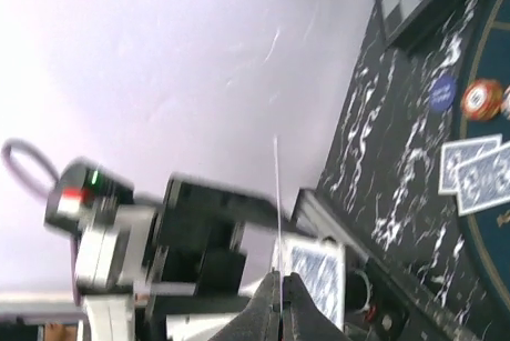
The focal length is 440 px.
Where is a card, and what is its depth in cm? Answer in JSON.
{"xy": [490, 179], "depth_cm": 49.1}
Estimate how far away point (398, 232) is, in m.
0.64
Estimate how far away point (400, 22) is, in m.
0.60
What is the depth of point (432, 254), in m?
0.57
